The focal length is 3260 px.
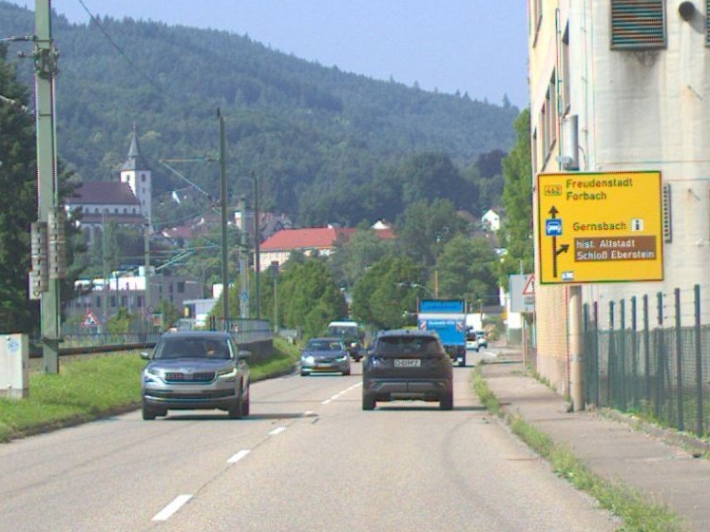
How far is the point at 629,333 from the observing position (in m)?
56.2

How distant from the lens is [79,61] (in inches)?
2891

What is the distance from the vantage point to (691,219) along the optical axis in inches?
2275

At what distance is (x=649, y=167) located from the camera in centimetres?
5787

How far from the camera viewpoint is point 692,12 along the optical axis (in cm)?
6314

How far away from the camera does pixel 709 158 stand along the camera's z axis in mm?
63061

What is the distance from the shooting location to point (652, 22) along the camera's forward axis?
63.1 metres

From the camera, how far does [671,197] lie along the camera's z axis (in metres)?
57.8

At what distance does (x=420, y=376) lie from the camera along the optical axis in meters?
65.6
